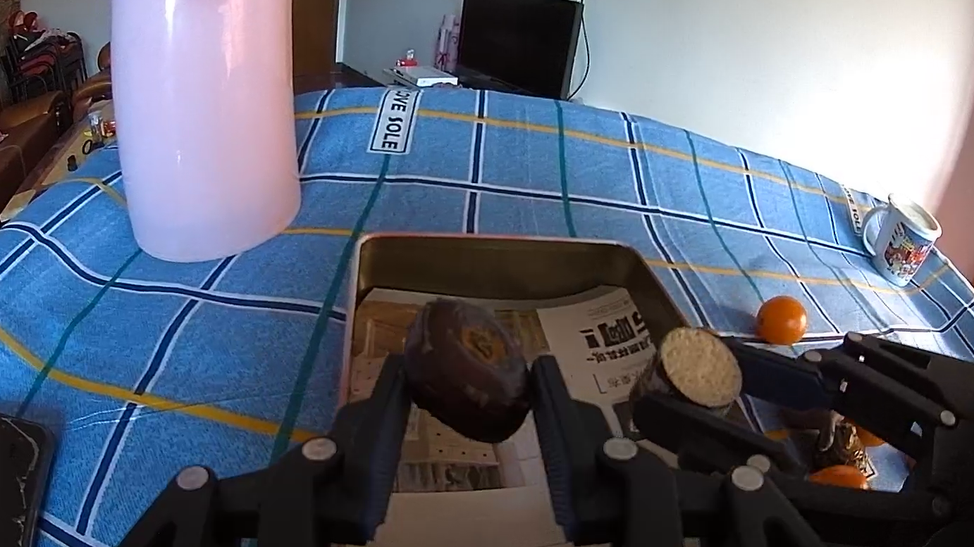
Input: If the pink kettle were turned to face away from the dark brown round fruit seen at <464, 369>, which way would it face in the image, right or left?
Output: Left
Input: When swapping the dark brown round fruit seen at <464, 369> and the pink kettle, which object travels toward the left of the frame: the dark brown round fruit seen at <464, 369> or the pink kettle?
Output: The dark brown round fruit
